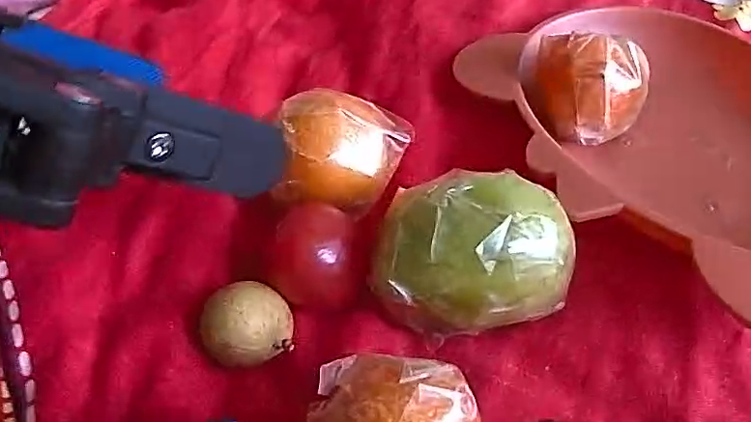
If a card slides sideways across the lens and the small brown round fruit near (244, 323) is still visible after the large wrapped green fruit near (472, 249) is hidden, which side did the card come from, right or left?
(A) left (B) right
B
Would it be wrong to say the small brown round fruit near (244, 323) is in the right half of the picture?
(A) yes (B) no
A
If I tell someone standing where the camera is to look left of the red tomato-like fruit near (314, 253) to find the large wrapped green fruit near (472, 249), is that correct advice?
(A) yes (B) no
B
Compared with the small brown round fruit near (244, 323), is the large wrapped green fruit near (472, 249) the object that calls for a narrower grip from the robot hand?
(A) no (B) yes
A
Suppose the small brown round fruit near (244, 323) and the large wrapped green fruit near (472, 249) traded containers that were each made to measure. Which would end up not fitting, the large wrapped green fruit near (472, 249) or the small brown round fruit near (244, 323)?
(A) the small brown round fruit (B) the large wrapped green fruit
B
